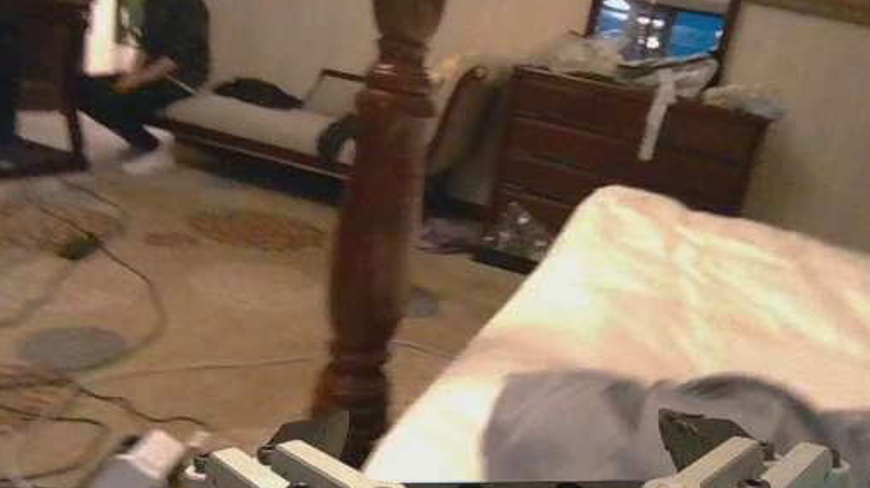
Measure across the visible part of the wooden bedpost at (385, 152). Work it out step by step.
Actual span: about 7.3 cm
Opposite edges: (357, 148), (423, 158)
Span in the image = sqrt((423 - 357)^2 + (158 - 148)^2) = 67 px
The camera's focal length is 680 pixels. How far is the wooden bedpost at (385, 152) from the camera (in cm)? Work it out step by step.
Depth = focal length * actual span / span in the image = 680 * 7.3 / 67 = 74.1 cm
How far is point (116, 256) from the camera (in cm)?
233.0
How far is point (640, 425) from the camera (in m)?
0.362
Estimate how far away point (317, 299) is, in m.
2.346
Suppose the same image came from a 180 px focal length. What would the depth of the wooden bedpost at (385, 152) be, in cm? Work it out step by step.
Depth = focal length * actual span / span in the image = 180 * 7.3 / 67 = 19.6 cm
